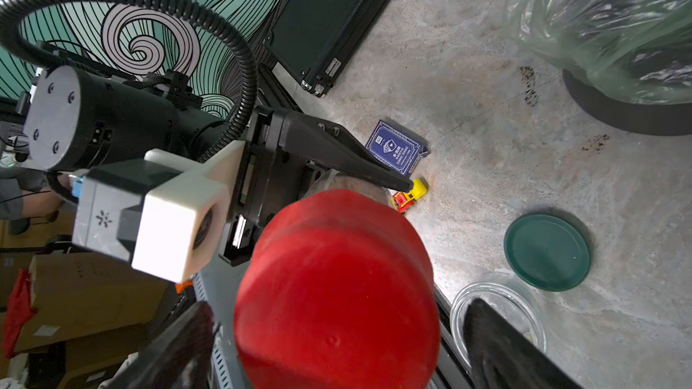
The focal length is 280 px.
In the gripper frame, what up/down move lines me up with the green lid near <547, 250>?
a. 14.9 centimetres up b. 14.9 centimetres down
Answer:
b
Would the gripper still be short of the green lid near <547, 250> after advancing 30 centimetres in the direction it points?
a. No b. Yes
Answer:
a
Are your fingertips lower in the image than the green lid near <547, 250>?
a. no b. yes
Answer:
b
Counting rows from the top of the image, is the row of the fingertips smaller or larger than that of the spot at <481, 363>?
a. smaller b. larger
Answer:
a
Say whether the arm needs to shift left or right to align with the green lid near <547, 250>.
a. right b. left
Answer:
a
